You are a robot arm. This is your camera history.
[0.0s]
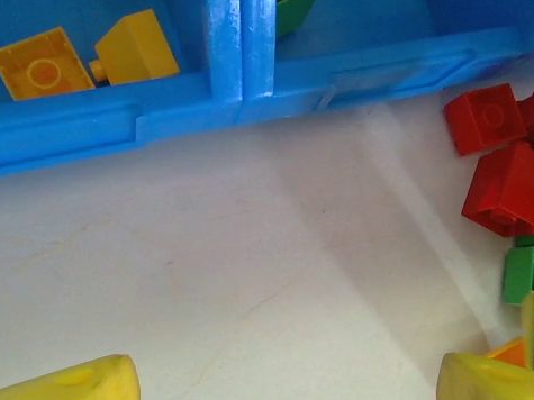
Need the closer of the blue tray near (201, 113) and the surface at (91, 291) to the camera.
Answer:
The blue tray near (201, 113).
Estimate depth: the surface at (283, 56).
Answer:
9.4 inches.
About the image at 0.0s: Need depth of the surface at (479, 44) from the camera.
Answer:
8.0 inches.
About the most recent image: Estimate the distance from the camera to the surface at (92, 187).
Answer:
8.3 inches.
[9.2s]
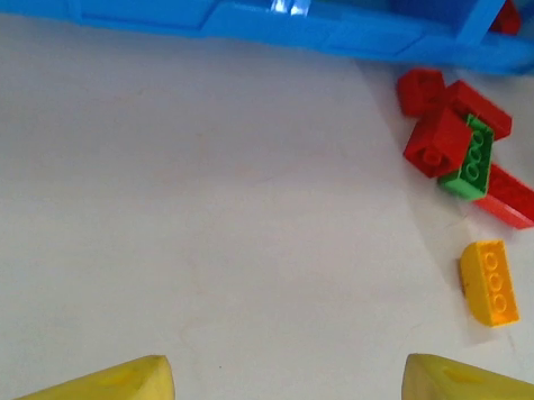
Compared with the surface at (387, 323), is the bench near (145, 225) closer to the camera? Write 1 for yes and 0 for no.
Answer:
1
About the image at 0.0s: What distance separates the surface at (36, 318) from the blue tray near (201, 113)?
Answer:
4.6 inches.
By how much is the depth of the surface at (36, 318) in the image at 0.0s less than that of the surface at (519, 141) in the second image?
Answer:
8.7 inches.
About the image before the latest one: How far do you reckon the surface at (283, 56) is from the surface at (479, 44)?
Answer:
3.8 inches.
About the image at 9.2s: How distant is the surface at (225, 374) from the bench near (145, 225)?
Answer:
3.7 inches.
